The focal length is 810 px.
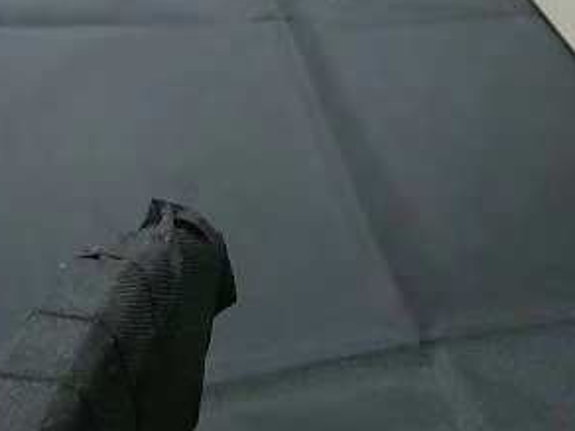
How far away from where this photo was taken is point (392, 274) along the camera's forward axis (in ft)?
0.692

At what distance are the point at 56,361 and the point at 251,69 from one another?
0.776 ft

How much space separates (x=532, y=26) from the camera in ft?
1.088

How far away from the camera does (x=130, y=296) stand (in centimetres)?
8.0

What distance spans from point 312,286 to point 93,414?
5.46 inches

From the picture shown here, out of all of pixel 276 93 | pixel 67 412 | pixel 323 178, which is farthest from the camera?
pixel 276 93

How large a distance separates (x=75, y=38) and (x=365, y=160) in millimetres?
133

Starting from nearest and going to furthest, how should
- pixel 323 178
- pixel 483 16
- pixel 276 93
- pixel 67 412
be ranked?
1. pixel 67 412
2. pixel 323 178
3. pixel 276 93
4. pixel 483 16

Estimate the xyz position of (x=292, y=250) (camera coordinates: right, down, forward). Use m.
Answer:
(0.002, 0.009, 0.219)

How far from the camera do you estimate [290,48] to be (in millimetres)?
312

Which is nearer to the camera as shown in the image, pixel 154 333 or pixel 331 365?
pixel 154 333

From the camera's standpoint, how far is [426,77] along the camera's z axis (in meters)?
0.294

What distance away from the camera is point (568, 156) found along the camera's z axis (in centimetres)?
25.4

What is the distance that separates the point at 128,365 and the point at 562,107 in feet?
0.778

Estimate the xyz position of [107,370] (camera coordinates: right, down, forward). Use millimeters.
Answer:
(-15, 13, 73)

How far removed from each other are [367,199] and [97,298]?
6.40 inches

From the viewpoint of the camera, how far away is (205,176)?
0.808 ft

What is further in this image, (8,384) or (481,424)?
(481,424)

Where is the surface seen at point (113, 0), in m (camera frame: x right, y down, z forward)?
(-0.072, -0.090, 0.344)

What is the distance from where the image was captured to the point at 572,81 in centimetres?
29.4

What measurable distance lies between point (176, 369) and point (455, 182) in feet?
0.554

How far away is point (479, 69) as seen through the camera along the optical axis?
301 millimetres

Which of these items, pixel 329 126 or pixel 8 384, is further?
pixel 329 126
